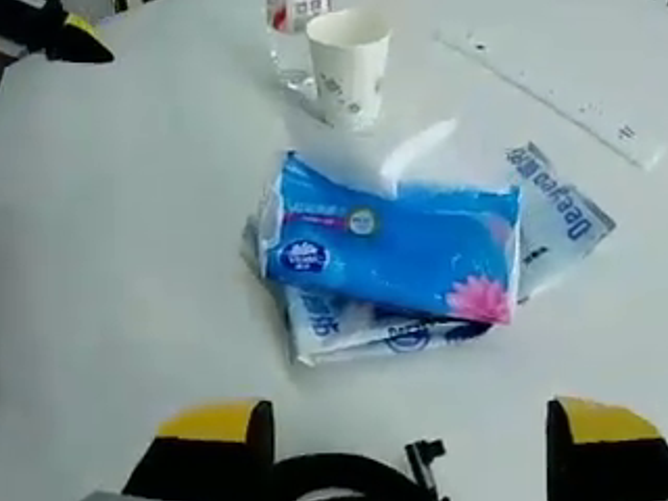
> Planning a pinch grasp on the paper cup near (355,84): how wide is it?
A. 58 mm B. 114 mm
A. 58 mm
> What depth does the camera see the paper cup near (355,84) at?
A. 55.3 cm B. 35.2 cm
B. 35.2 cm
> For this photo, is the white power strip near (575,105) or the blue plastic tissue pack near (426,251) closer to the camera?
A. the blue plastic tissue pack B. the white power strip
A. the blue plastic tissue pack
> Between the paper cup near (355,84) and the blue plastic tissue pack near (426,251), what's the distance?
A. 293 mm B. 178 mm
B. 178 mm
